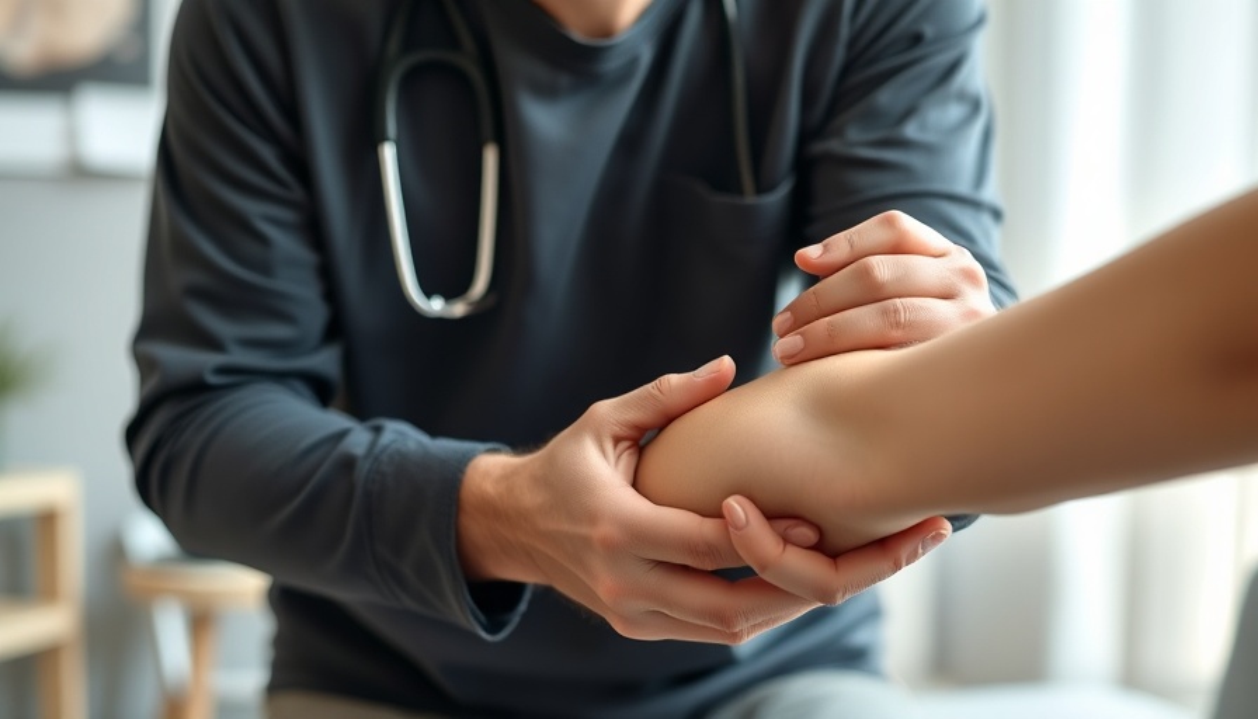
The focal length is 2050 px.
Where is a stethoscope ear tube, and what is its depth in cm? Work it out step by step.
Position in the image: (403, 238)
Opposite edges: (395, 142), (455, 319)
Apparent span = sqrt((455 - 395)^2 + (319 - 142)^2) = 187 px
Real span ≈ 11.5 cm
Depth = focal length * real span / apparent span = 2050 * 11.5 / 187 = 126.1 cm
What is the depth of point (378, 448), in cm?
115.0
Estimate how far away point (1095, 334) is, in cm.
85.3
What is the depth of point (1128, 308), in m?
0.838
